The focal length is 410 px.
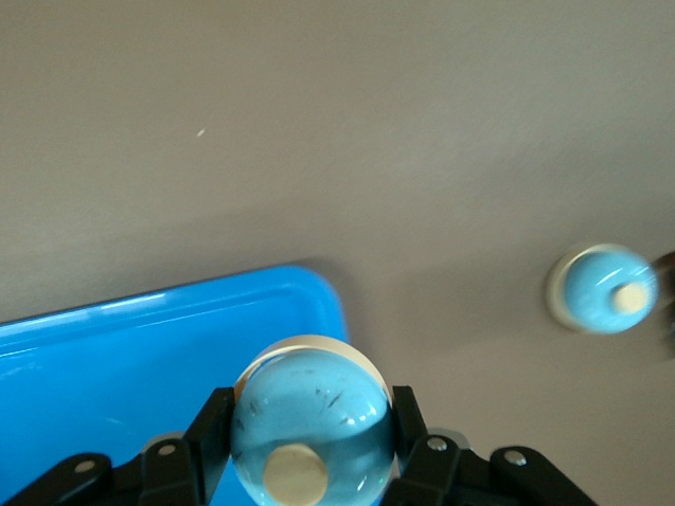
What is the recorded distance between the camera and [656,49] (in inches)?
11.45

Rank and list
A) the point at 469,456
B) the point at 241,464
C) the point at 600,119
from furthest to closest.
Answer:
1. the point at 600,119
2. the point at 241,464
3. the point at 469,456

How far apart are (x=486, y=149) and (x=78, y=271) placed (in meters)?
0.306

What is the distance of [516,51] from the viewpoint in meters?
0.289

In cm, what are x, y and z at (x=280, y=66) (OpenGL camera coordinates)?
(-4.0, 13.0, -28.5)

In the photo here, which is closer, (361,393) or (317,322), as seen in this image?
(361,393)

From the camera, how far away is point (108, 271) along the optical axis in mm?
294

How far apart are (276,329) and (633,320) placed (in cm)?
24.5

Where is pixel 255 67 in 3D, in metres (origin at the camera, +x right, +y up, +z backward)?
(-0.057, 0.129, -0.284)

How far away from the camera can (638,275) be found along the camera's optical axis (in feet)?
0.881

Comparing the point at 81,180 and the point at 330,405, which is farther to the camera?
the point at 81,180

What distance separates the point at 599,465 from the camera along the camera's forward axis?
0.319m

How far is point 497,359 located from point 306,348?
0.215m

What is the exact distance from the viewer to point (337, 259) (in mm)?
298

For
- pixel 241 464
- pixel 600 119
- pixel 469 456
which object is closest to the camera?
pixel 469 456

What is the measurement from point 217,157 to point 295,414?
21.2 centimetres

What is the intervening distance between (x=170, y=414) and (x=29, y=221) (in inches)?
6.74

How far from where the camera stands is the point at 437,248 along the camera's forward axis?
0.299 meters

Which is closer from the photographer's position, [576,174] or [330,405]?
[330,405]

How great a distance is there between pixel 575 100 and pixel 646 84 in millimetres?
53

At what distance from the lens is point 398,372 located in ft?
1.008

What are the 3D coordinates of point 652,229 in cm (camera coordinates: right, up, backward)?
(23.6, 1.8, -30.3)

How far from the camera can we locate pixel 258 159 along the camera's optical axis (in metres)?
0.290
